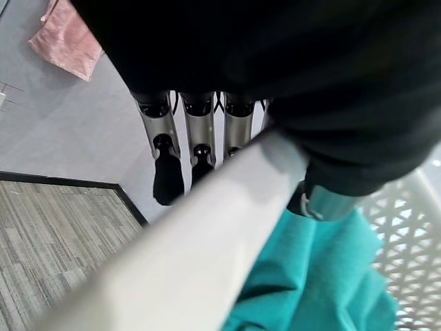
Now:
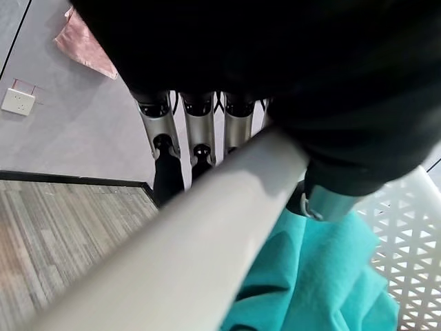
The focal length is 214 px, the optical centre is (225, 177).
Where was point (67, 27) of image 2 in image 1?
[43, 30]
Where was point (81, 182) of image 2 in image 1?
[49, 182]
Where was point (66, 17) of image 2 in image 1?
[42, 21]
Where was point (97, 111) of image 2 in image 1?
[69, 111]
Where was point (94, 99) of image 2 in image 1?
[66, 99]
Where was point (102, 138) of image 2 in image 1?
[73, 138]
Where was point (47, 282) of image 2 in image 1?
[12, 279]
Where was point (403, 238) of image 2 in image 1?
hidden
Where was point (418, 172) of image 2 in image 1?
hidden
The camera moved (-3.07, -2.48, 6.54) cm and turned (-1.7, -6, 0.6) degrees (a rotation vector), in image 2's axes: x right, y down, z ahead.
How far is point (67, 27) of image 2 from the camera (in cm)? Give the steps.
Same point in image 1: (43, 30)
Lens distortion: small
Without the rotation = (43, 30) rotated by (1.7, 6, -0.6) degrees = (74, 34)
Shift in x = 74 - 67 = 7 px, too small to triangulate
Depth by eye ≈ 63.9 cm
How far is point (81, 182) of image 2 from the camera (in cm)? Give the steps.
Same point in image 1: (49, 182)
Lens distortion: small
Without the rotation = (49, 182) rotated by (1.7, 6, -0.6) degrees = (84, 177)
Shift in y = 177 - 182 = -5 px, too small to triangulate
Depth by eye ≈ 108.7 cm
